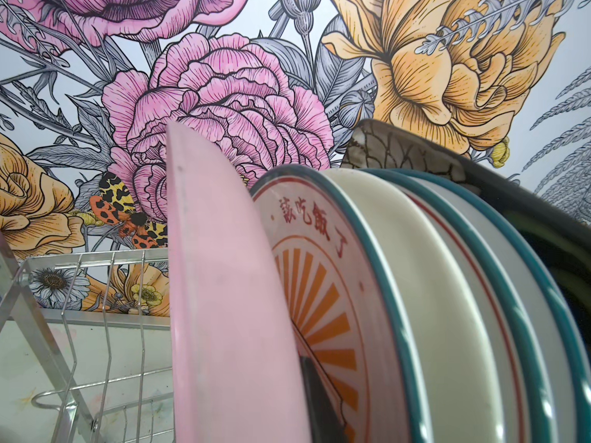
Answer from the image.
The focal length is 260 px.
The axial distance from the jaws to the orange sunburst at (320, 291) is 0.04 meters.
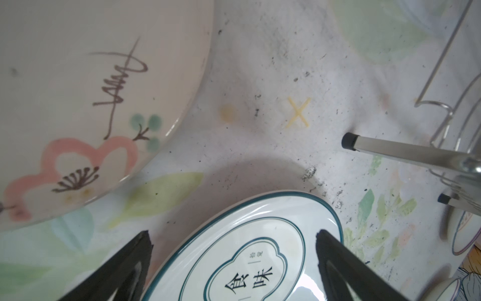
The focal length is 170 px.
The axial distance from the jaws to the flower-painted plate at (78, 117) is 0.02 meters.
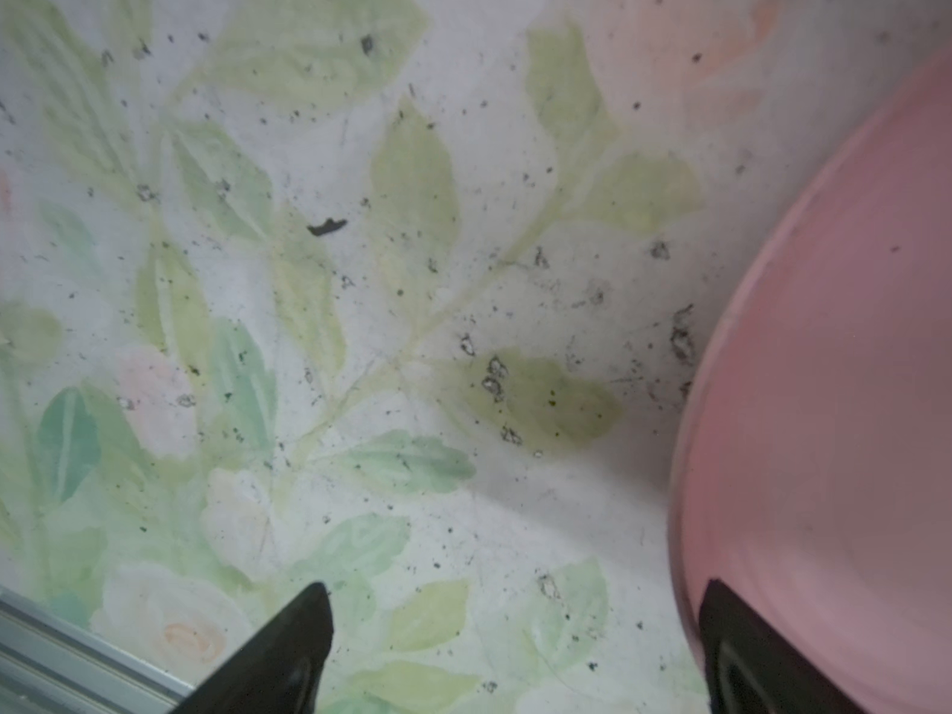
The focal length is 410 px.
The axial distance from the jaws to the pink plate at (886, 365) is 0.02 meters.
